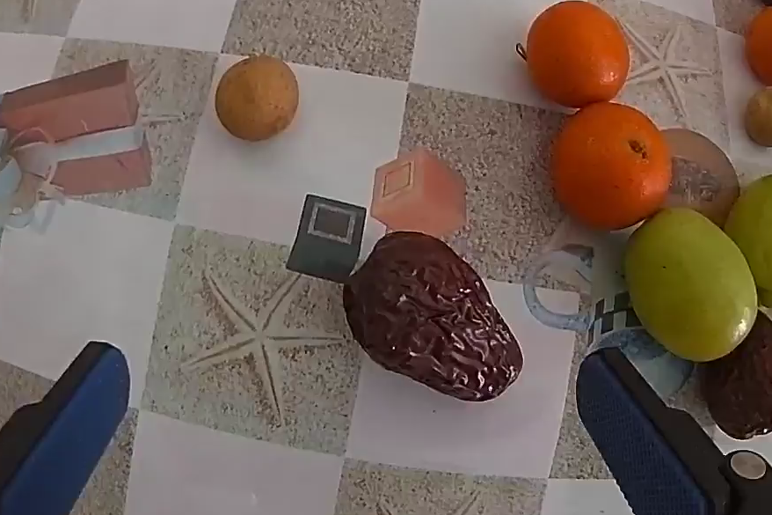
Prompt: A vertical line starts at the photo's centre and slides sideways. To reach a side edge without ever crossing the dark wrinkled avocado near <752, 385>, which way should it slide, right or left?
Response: left

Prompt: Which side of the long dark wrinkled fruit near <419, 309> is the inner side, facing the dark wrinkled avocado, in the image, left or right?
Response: right

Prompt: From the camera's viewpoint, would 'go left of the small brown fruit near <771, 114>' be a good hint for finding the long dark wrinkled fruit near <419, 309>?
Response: yes

